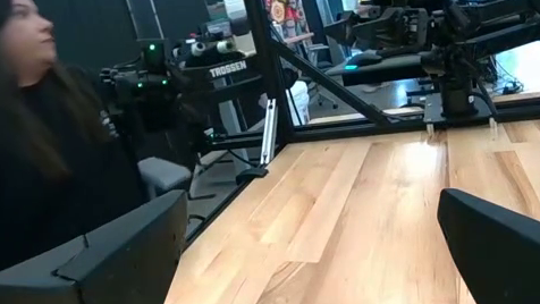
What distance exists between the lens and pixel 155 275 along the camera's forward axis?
0.087 meters

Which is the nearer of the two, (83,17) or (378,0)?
(378,0)

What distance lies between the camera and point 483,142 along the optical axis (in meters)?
0.598

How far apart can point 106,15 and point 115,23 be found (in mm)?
74

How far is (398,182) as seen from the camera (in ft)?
1.773

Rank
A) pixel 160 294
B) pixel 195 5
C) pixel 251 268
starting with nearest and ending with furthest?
1. pixel 160 294
2. pixel 251 268
3. pixel 195 5

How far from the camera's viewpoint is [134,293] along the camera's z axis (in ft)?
0.256

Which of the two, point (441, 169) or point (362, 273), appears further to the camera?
point (441, 169)

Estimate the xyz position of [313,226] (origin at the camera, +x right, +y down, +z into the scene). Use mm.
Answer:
(57, 97, 482)

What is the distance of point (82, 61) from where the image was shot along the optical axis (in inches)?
82.69

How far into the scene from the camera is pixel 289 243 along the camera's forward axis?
0.458m

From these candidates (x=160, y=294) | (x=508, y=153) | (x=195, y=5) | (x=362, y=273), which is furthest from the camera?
(x=195, y=5)

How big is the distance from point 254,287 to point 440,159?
369mm

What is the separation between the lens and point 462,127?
679 mm

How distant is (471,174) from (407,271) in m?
0.227

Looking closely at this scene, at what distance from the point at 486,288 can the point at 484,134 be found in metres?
0.635

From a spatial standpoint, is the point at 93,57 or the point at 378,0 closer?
the point at 378,0

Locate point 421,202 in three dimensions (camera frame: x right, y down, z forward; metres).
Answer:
(0.198, 0.066, 0.474)

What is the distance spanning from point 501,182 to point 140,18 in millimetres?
2631

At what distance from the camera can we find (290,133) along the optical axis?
0.840 meters

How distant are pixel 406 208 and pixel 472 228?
40.4 cm

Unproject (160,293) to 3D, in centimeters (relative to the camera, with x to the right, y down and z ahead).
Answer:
(-2.6, 3.4, 9.0)

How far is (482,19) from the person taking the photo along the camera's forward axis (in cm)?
62.6
